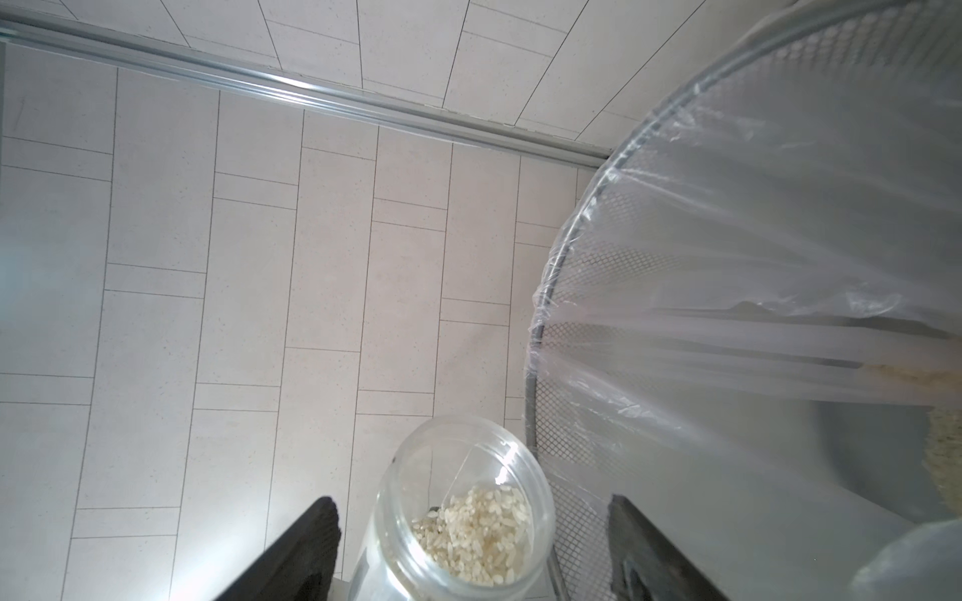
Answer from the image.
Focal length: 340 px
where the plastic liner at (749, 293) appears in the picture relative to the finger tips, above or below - above
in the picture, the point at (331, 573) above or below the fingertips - below
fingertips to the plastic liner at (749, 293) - 22.1 centimetres
